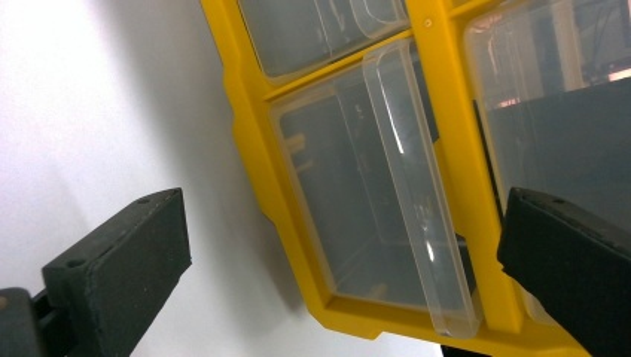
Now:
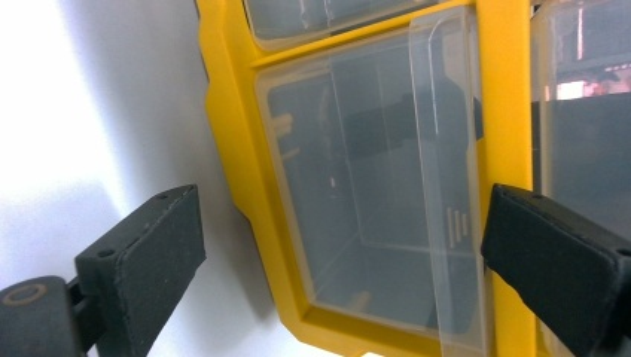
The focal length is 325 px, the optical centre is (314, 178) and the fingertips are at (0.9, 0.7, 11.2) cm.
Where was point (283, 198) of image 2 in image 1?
[300, 203]
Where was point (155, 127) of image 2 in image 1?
[196, 154]
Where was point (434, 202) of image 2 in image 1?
[404, 198]
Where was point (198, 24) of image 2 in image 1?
[223, 71]
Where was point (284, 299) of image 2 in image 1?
[309, 291]
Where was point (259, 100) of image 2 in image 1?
[273, 125]
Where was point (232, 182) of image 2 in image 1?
[258, 193]
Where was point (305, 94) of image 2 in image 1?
[311, 116]
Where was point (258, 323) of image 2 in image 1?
[289, 313]
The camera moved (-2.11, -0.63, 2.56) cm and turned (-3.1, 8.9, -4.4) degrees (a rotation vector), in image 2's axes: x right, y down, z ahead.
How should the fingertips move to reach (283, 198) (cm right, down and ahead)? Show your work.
In image 1: (300, 203)
Lens distortion: small
With the camera's turn undone = (300, 203) rotated by (3.1, -8.9, 4.4) degrees = (248, 183)
Parallax in x = 248 − 283 = -35 px
Pixels from centre = 248 − 314 = -66 px
Depth = (focal length × move right − pixels from centre × move ahead) ÷ parallax = (325 × (-2.11) − (-66) × 2.56) ÷ (-35) = (-685.75 − (-168.96)) ÷ (-35) = -516.79 ÷ (-35) = 14.8 cm
Right of the camera = (x − centre x) × depth ÷ focal length = (283 − 314) × 14.8 ÷ 325 = -1.4 cm
Down from the camera = (y − centre y) × depth ÷ focal length = (198 − 178) × 14.8 ÷ 325 = 0.9 cm
Offset = (right, down, depth) − fingertips = (-1.4, 0.9, 14.8) − (0.9, 0.7, 11.2) = (-2.3, 0.2, 3.6) cm
Between the fingers? no
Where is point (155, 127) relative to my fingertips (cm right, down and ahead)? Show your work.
In image 1: (196, 154)
Lens distortion: small
With the camera's turn undone = (196, 154) rotated by (3.1, -8.9, 4.4) degrees = (137, 122)
Parallax in x = 137 − 155 = -18 px
Pixels from centre = 137 − 314 = -177 px
Depth = (focal length × move right − pixels from centre × move ahead) ÷ parallax = (325 × (-2.11) − (-177) × 2.56) ÷ (-18) = (-685.75 − (-453.12)) ÷ (-18) = -232.63 ÷ (-18) = 12.9 cm
Right of the camera = (x − centre x) × depth ÷ focal length = (155 − 314) × 12.9 ÷ 325 = -6.3 cm
Down from the camera = (y − centre y) × depth ÷ focal length = (127 − 178) × 12.9 ÷ 325 = -2.0 cm
Offset = (right, down, depth) − fingertips = (-6.3, -2.0, 12.9) − (0.9, 0.7, 11.2) = (-7.2, -2.7, 1.7) cm
Between the fingers? no
